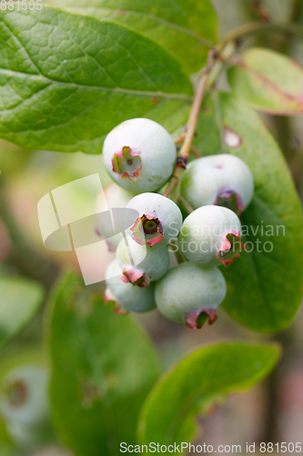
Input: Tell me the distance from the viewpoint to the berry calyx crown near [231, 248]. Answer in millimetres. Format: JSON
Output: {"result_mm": 102}
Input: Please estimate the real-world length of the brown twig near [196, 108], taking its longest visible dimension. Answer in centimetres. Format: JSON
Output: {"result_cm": 3.3}
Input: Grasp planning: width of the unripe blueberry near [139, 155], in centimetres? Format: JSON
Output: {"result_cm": 1.2}
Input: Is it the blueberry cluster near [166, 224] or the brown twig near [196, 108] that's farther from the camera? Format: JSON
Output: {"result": "brown twig"}
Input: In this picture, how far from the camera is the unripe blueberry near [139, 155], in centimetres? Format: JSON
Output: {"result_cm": 10.2}
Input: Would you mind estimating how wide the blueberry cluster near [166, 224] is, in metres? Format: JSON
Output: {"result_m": 0.024}
